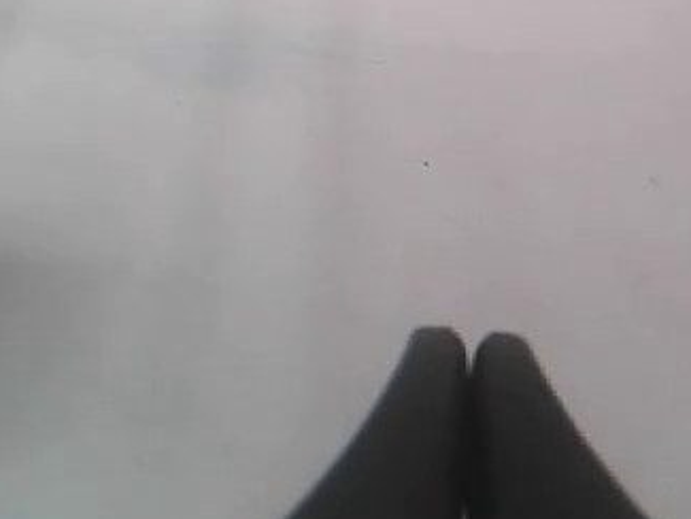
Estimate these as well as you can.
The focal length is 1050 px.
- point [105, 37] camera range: 48.6 cm
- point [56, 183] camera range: 40.4 cm
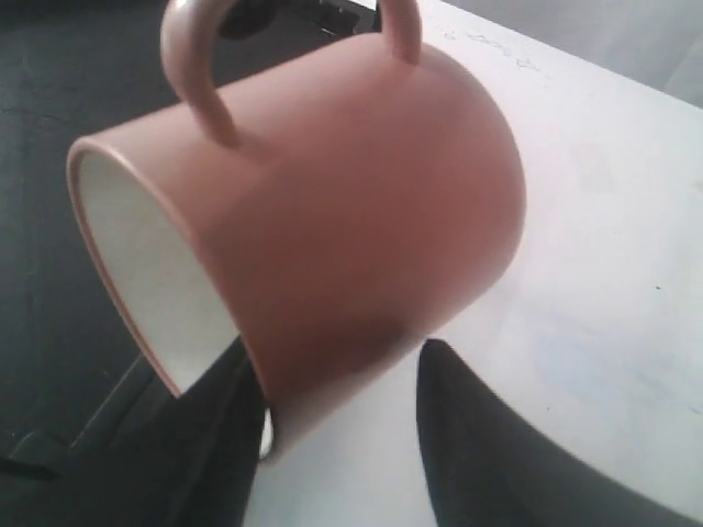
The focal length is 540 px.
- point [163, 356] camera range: 16.0 cm
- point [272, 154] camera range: 9.9 cm
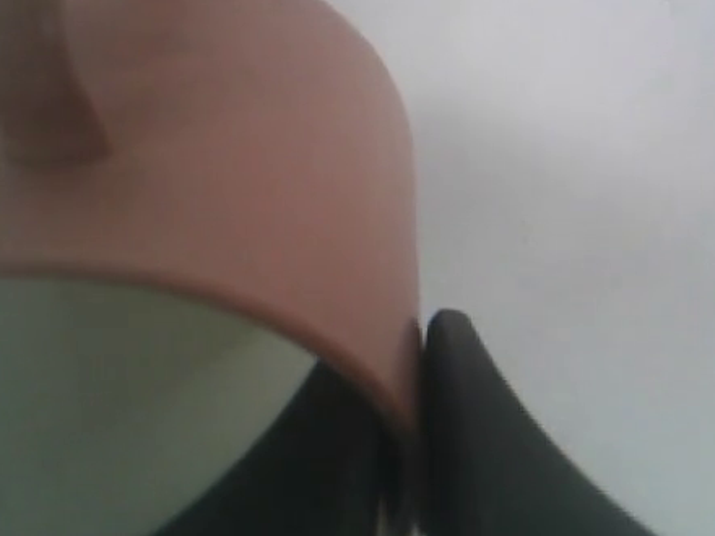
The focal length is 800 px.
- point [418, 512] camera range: 10.2 cm
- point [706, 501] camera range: 20.7 cm
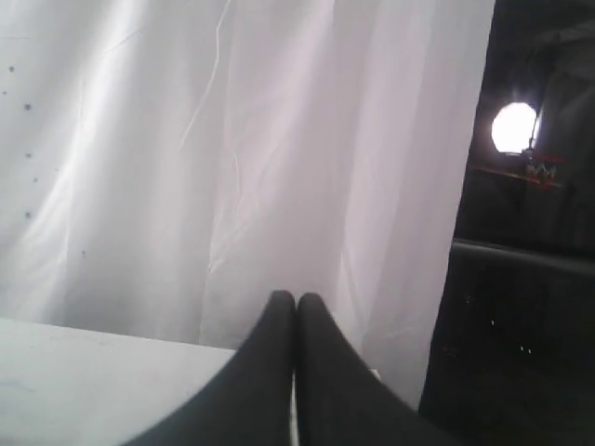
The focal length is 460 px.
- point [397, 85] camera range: 79.1 cm
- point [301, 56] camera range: 77.5 cm
